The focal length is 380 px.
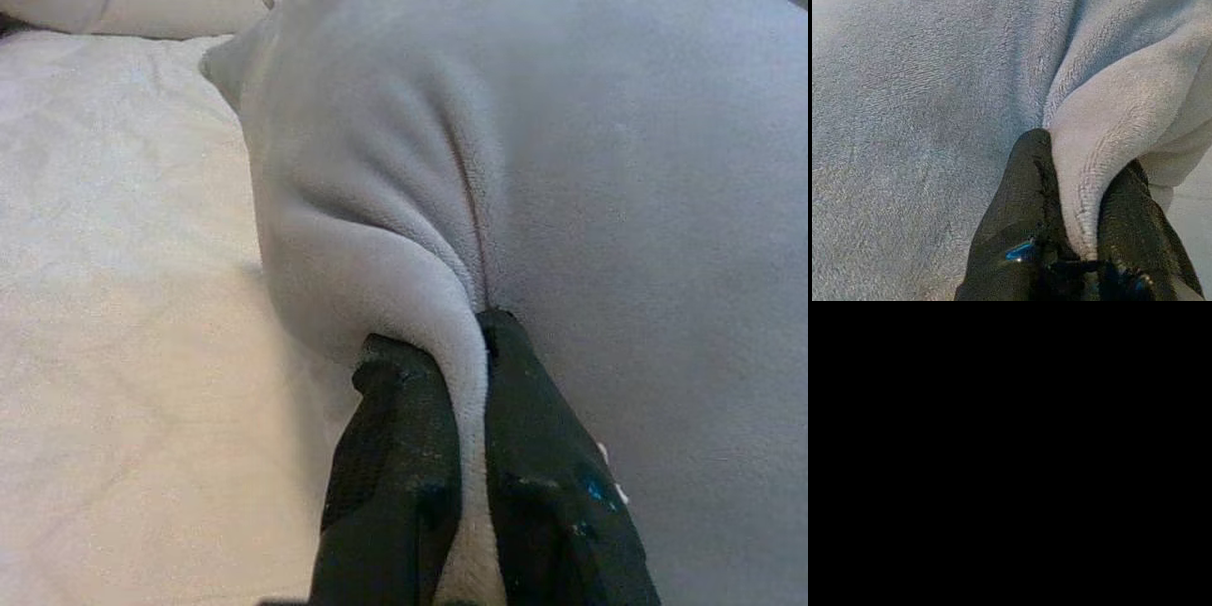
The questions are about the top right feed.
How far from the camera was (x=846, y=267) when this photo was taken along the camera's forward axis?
0.08 m

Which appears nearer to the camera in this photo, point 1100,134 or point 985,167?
point 1100,134

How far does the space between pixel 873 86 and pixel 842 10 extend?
33mm

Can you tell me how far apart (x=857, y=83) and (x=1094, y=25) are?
0.208 ft

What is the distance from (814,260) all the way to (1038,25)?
7.8cm

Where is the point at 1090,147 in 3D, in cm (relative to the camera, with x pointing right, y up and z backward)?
(1.5, 0.1, -7.1)

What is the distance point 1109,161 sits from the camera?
6.8cm

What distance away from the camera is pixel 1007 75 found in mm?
105

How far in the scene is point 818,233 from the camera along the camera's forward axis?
8.4cm

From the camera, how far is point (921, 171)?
93 mm

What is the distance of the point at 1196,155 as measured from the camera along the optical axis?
116 mm

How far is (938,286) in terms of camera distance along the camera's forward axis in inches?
3.29

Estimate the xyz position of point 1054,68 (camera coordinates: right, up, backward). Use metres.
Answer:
(0.012, 0.022, -0.103)

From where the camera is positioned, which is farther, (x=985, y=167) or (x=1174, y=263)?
(x=985, y=167)

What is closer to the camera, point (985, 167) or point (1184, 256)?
point (1184, 256)

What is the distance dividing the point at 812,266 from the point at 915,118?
0.04 metres

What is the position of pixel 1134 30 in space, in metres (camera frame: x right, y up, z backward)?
(0.032, 0.032, -0.097)

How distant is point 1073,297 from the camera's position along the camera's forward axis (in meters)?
0.06

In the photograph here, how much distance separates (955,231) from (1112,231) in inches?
1.58

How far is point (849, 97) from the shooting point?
0.10m

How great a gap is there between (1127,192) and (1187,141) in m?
0.05
